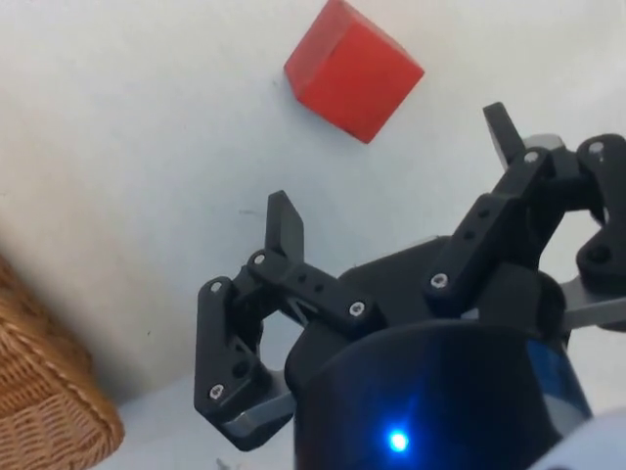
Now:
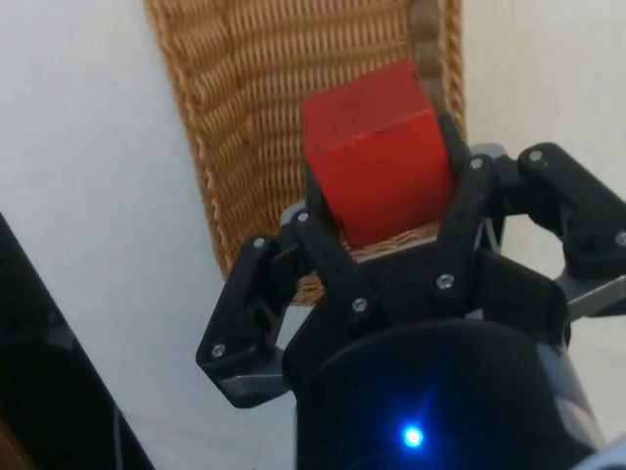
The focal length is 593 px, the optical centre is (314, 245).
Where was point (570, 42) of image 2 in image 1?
[116, 166]
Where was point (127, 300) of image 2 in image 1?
out of view
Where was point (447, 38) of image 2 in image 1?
out of view
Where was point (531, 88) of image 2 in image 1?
[108, 218]
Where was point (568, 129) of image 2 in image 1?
[173, 240]
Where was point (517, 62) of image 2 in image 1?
[75, 200]
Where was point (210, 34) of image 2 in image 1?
out of view
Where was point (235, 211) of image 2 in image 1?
out of view
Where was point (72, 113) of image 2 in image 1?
out of view
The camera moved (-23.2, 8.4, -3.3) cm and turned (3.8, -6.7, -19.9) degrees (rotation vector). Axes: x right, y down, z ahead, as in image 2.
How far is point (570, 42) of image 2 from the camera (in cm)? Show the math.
Match in image 1: (116, 166)
Lens distortion: small
Corrected for the turn = (116, 166) rotated by (-3.8, 6.7, 19.9) degrees = (221, 158)
Disparity in x = 221 - 570 = -349 px
Pixels from centre = 221 - 314 = -93 px
Depth = (focal length × move right - pixels from centre × move ahead) / disparity = (593 × (-23.2) - (-93) × (-3.3)) / (-349) = (-13757.6 - 306.9) / (-349) = -14064.5 / (-349) = 40.3 cm
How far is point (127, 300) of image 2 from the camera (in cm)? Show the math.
Match in image 1: out of view, so can't triangulate
Depth by eye ≈ 57.8 cm
